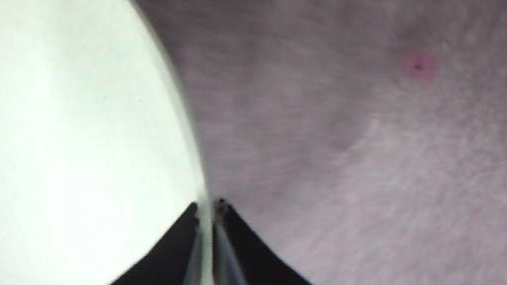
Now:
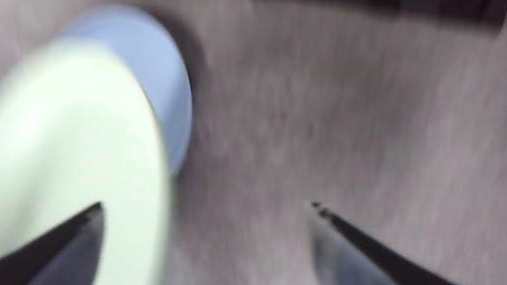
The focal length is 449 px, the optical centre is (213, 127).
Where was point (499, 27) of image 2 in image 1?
out of view
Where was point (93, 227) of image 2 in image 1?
on the gripper
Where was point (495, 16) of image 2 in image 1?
out of view
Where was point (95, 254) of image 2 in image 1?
on the gripper
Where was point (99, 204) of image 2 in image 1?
on the gripper
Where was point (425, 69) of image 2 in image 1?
out of view
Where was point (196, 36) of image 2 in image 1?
out of view
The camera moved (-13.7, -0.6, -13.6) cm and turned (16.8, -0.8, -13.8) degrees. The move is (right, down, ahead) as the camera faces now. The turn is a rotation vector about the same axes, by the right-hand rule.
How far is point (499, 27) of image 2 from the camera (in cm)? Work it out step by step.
In image 1: out of view, so can't triangulate
Depth by eye ~ 31.2 cm
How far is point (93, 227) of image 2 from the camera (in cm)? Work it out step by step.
In image 1: it moves with the camera, so can't triangulate
Depth by eye ~ 11.3 cm
